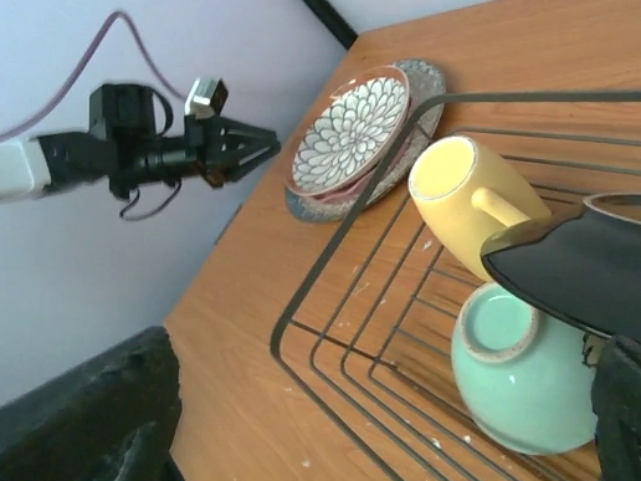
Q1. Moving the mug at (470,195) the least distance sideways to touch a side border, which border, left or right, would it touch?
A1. right

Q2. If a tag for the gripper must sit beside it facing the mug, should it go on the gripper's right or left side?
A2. right

